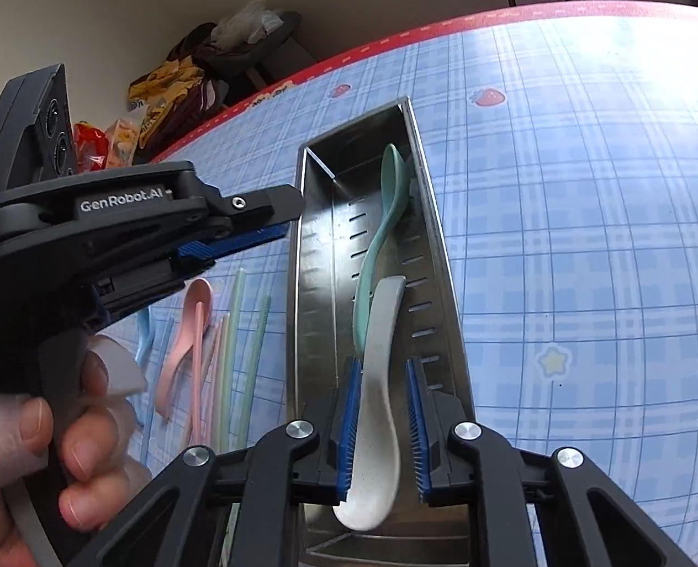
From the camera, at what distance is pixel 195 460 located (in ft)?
0.22

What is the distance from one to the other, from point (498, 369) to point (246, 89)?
3.570 ft

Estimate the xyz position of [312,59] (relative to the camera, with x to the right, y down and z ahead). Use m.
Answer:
(-0.147, -0.782, 1.005)

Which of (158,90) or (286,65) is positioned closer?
(158,90)

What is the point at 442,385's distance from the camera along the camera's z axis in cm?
17.1

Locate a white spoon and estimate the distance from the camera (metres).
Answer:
(376, 408), 0.165 metres

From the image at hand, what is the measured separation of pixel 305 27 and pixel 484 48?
98.4 centimetres

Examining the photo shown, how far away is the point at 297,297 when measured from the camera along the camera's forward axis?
7.80 inches

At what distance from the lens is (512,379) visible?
15.4cm

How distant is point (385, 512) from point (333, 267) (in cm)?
16.0

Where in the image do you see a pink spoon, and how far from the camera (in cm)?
(183, 342), 29.1 cm

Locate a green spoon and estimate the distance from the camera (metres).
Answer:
(389, 220), 0.215 metres

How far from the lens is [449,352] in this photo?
138 mm

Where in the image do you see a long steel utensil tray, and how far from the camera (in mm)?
[432,220], 166 mm

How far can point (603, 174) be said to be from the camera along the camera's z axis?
0.524 ft

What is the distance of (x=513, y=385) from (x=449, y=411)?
0.273 feet

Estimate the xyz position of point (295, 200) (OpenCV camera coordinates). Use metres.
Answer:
(-0.026, -0.039, 0.155)

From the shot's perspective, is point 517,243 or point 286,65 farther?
point 286,65

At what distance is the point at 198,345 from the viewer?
0.28 meters

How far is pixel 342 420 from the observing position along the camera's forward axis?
0.279ft

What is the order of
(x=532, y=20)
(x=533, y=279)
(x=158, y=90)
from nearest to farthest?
(x=533, y=279) → (x=532, y=20) → (x=158, y=90)

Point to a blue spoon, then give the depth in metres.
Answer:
(144,336), 0.345 metres
